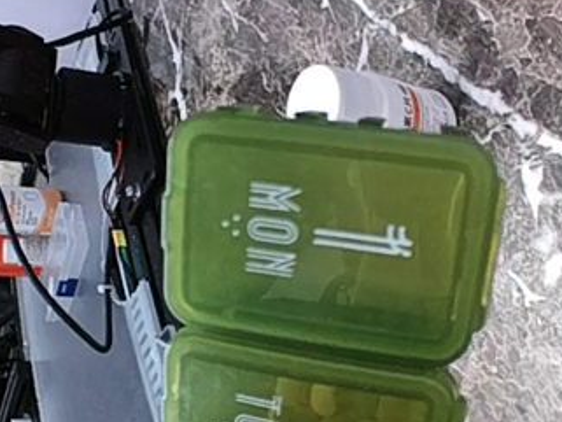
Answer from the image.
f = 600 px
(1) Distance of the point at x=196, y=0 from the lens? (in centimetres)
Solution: Approximately 41.7 centimeters.
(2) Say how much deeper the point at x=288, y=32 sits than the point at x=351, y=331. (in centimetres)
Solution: 24.6 centimeters, approximately.
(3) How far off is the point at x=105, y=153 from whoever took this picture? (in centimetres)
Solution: Roughly 53.4 centimeters.
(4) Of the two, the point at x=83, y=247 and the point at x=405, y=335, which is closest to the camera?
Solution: The point at x=405, y=335, by the look of it.
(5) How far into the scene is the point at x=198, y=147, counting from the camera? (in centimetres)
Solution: 7.4 centimeters, roughly.
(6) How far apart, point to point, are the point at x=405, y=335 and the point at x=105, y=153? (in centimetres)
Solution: roughly 50.1 centimeters
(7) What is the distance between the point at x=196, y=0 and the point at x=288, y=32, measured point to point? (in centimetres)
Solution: I'd say 13.0 centimeters.
